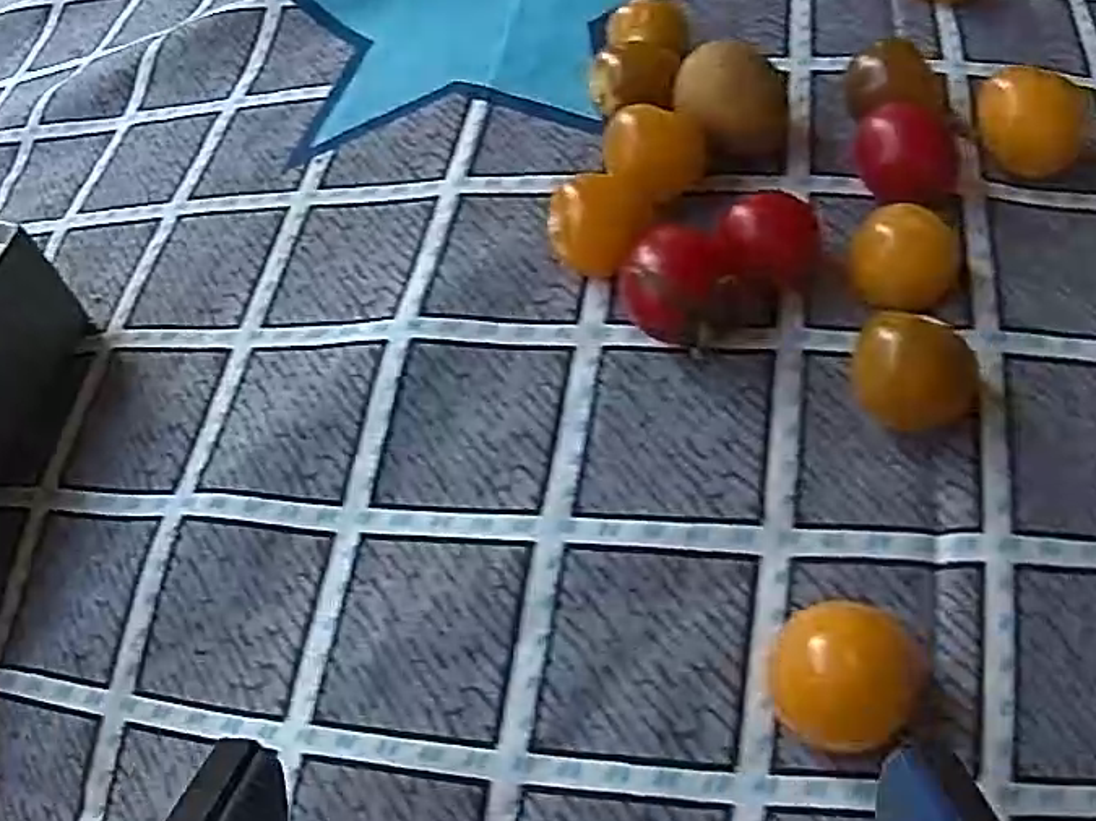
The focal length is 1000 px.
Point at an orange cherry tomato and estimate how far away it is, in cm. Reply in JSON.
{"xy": [598, 213], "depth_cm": 19.2}
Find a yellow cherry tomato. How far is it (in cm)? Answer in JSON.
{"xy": [850, 675], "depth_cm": 13.9}
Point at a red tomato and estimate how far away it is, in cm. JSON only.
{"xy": [905, 148], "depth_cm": 18.6}
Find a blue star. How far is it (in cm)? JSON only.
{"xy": [499, 8], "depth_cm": 25.8}
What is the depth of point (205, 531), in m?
0.19
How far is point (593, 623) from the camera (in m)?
0.17
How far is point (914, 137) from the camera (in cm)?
18.6
